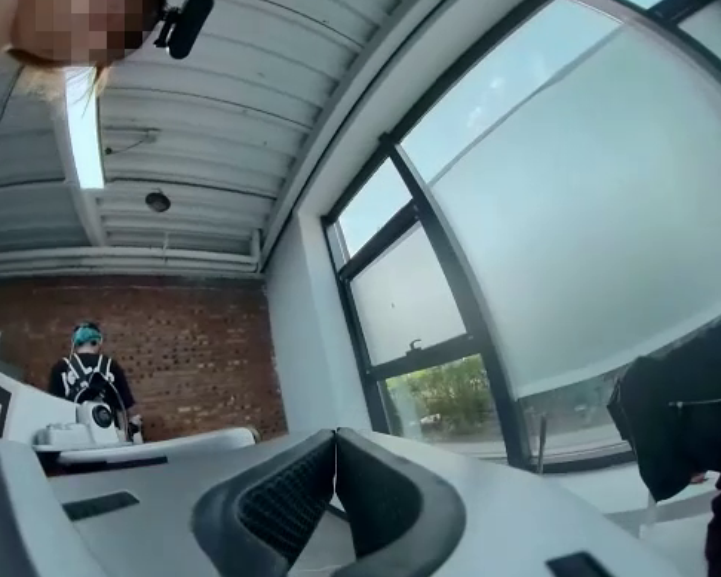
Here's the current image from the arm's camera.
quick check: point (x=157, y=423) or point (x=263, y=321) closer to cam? Point (x=157, y=423).
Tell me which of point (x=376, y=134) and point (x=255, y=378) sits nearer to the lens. Point (x=376, y=134).
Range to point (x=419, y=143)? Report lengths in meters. Approximately 1.40 m.
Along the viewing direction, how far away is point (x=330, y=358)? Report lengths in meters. Approximately 1.47 m.
